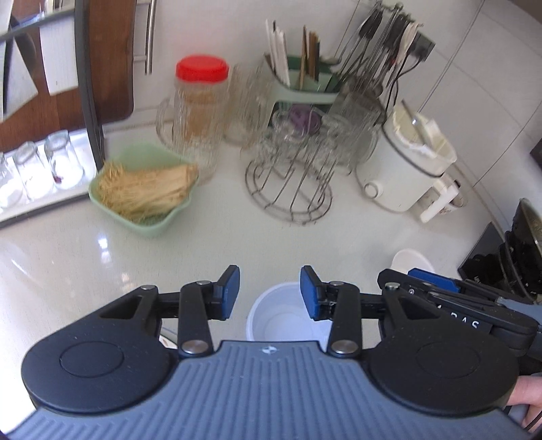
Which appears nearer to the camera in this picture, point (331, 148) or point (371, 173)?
point (331, 148)

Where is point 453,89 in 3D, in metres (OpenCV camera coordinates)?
(0.748, -0.504, 0.748)

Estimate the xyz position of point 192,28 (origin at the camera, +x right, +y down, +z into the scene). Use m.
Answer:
(-0.135, -0.317, 0.336)

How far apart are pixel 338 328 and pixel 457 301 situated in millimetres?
125

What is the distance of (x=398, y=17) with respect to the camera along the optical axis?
1.205ft

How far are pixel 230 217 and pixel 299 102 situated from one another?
253mm

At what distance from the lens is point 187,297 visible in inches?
3.44

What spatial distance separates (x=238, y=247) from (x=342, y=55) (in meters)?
0.484

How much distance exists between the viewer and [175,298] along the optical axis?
3.64 inches

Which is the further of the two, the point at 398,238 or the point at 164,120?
the point at 398,238

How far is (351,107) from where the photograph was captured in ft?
1.493

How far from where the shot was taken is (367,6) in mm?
420

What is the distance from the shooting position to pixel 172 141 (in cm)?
37.7

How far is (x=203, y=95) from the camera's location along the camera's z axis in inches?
14.08

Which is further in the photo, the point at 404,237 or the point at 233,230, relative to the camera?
the point at 404,237

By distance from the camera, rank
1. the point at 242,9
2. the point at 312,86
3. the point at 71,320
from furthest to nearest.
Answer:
the point at 312,86
the point at 242,9
the point at 71,320

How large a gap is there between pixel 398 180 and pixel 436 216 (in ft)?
0.768

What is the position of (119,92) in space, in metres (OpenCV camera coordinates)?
(-0.235, -0.186, 0.309)

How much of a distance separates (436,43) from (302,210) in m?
0.810

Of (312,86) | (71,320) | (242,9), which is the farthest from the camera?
(312,86)

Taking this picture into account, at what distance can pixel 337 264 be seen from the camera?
15.56 inches

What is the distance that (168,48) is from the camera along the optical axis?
0.344 metres

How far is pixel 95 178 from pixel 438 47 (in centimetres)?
106.8
